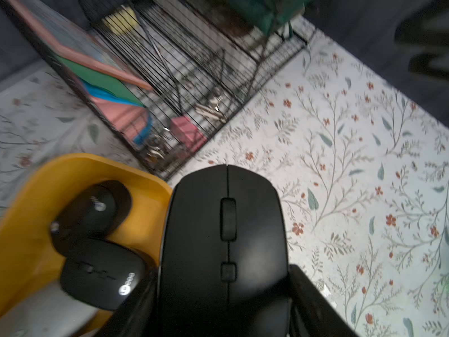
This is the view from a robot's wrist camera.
Ranked by vertical place in the image, with rank 1 nearest the top edge, which of the white mouse near column 48, row 315 or the black mouse near column 96, row 212 has the lower-numbered rank?
1. the white mouse 2. the black mouse
Answer:
2.
Would taping a card over the left half of the image leave the black mouse near column 96, row 212 mostly uncovered?
1. yes 2. no
Answer:
2.
